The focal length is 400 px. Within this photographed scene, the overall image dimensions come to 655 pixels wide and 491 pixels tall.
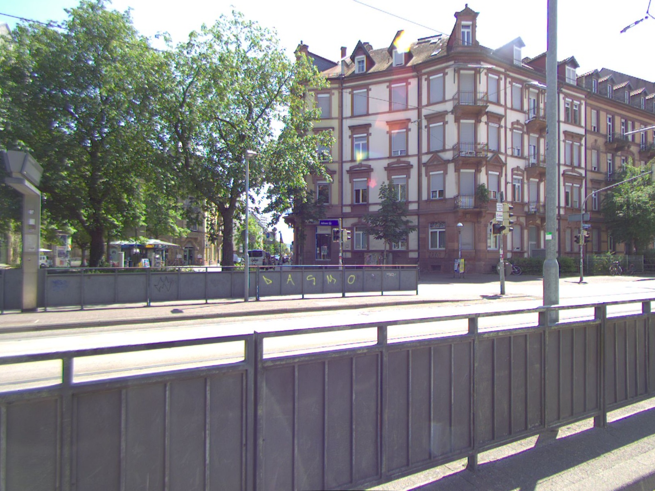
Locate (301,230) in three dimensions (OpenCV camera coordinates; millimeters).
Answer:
(-2002, -1079, 31191)

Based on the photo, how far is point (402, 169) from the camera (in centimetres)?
3215

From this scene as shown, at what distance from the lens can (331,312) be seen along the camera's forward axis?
985cm

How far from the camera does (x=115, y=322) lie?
8496 mm

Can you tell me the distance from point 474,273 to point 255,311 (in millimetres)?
21102

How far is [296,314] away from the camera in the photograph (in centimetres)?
966

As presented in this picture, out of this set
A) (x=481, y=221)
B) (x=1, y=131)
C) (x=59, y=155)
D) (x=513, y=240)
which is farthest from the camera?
(x=513, y=240)

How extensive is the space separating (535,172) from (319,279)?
27.7m

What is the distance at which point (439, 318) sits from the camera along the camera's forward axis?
349 inches

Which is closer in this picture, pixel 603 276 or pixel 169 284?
pixel 169 284

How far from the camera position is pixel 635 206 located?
102 ft

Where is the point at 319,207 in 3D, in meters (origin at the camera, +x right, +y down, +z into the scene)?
(-0.57, -2.78, 30.55)

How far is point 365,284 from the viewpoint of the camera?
44.1 feet

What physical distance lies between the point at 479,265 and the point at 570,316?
21293 mm

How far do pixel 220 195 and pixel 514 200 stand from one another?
76.4ft

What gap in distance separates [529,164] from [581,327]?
89.9 ft

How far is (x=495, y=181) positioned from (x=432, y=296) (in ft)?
71.0

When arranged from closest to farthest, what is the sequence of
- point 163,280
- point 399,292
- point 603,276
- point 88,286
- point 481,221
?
1. point 88,286
2. point 163,280
3. point 399,292
4. point 603,276
5. point 481,221

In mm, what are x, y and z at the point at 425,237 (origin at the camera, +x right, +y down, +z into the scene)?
(7613, -579, 30972)

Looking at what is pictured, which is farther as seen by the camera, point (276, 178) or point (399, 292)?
point (276, 178)

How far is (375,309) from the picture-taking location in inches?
413

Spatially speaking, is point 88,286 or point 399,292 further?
point 399,292

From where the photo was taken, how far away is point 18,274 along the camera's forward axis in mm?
9493
